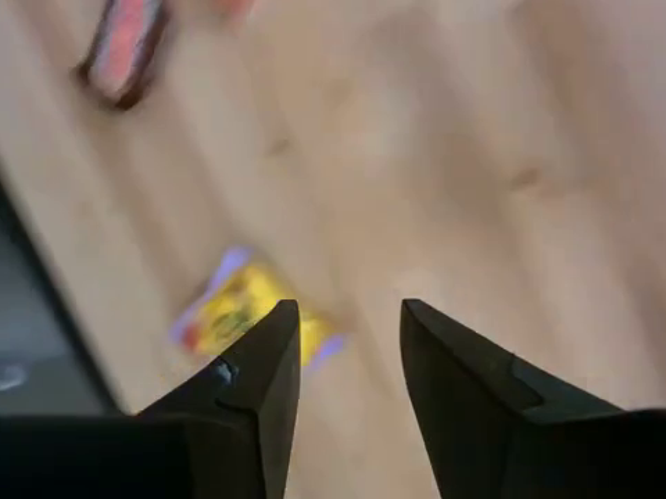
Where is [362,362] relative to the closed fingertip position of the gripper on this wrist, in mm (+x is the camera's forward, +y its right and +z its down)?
(141, 9, 44)

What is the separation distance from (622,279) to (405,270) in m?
0.098

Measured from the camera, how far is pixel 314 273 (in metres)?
0.245

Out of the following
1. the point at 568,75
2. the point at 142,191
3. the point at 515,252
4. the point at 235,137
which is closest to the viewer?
the point at 568,75

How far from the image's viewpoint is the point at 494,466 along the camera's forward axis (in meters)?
0.066

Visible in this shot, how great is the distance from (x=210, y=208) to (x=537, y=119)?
0.171 metres

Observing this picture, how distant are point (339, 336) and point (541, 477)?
197mm

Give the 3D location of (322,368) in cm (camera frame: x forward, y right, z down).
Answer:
(25.8, -0.6, 6.7)

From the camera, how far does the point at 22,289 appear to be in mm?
373

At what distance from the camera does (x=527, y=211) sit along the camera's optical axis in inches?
8.33

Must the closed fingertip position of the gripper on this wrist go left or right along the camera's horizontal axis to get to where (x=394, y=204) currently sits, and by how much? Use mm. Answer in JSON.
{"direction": "right", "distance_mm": 23}

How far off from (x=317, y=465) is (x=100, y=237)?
0.193 m

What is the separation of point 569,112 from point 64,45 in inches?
10.50

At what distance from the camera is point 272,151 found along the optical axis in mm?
235

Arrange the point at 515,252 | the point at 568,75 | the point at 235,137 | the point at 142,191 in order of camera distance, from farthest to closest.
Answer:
the point at 142,191 > the point at 235,137 > the point at 515,252 > the point at 568,75

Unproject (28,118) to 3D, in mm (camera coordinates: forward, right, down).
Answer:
(267, -186, -80)

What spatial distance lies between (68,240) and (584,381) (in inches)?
12.04

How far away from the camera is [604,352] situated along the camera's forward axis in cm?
21.8

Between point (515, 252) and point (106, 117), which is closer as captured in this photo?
point (515, 252)

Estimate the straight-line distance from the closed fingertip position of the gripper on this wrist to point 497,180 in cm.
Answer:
13.3

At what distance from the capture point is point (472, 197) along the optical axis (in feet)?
0.709

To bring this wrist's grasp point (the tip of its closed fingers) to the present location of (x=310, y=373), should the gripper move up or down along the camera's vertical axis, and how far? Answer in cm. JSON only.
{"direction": "down", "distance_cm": 5.4}

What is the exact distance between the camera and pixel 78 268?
0.284 meters

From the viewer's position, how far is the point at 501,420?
64mm

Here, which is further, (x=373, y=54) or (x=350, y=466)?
(x=350, y=466)

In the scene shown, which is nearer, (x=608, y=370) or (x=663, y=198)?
(x=663, y=198)

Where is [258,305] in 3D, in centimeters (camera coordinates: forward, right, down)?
(23.6, -3.9, 2.9)
